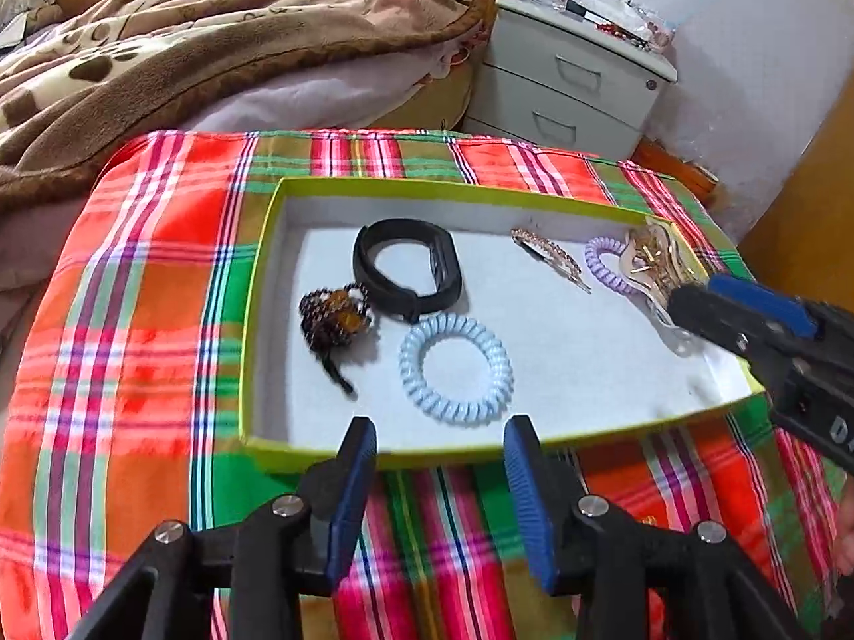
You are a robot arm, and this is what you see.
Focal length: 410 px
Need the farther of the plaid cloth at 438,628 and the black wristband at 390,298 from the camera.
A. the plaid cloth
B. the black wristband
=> B
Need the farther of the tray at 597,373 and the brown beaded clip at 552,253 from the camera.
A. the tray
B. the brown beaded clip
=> B
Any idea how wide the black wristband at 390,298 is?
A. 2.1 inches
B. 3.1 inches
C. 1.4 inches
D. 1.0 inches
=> A
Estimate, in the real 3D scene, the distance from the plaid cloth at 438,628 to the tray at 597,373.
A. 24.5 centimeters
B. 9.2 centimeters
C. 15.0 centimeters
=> C
